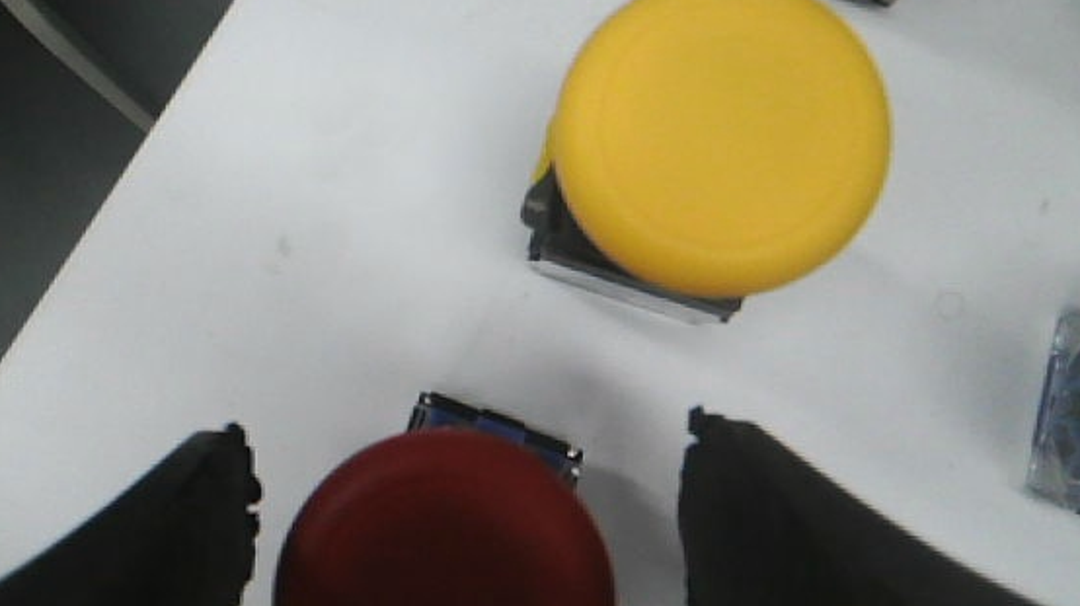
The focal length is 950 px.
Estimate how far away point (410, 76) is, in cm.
18.9
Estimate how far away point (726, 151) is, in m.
0.108
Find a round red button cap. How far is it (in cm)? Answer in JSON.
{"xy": [447, 579], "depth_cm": 10.5}
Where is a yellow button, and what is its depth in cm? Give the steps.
Position in the image: (720, 145)
Edge pixels: (572, 210), (870, 61)
Size in the image = √((870 − 572)² + (210 − 61)²) = 333 px
True size ≈ 3.8 cm
Depth = focal length × true size / size in the image = 950 × 3.8 / 333 = 10.8 cm
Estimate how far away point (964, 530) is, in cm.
17.5
